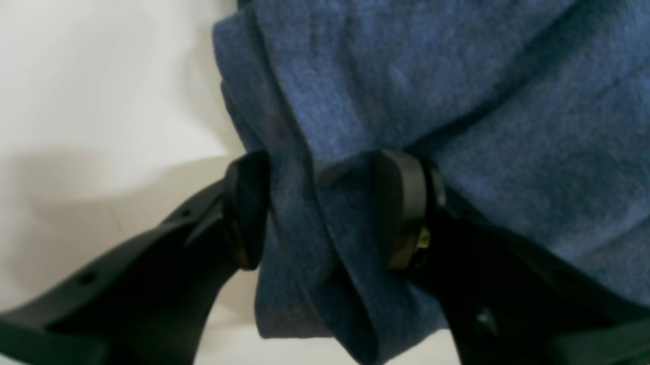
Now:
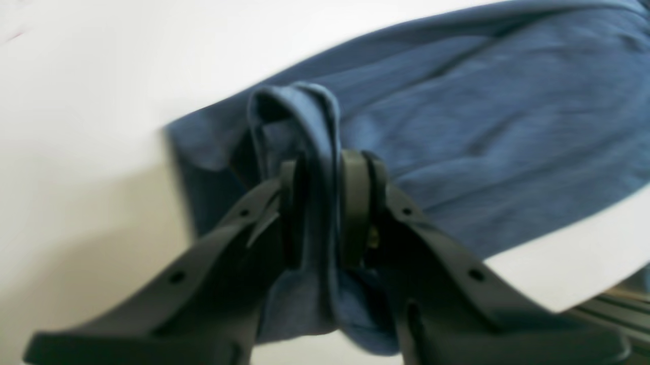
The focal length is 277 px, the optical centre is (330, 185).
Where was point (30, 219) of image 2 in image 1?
[56, 57]
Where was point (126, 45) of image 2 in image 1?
out of view
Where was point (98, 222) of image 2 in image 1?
[143, 71]
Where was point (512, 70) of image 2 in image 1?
out of view
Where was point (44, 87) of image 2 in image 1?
out of view
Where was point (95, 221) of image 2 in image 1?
[139, 68]
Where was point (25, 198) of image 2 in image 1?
[44, 23]
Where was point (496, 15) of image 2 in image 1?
out of view
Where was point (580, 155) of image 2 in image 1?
out of view
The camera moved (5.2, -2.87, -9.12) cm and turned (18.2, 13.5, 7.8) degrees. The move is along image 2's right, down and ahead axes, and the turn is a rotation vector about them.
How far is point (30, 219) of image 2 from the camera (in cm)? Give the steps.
In image 1: (56, 57)
Lens distortion: too large to triangulate
Depth by eye ≈ 19.9 cm
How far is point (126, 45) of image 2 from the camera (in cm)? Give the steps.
In image 1: out of view, so can't triangulate
Depth by eye ≈ 22.0 cm
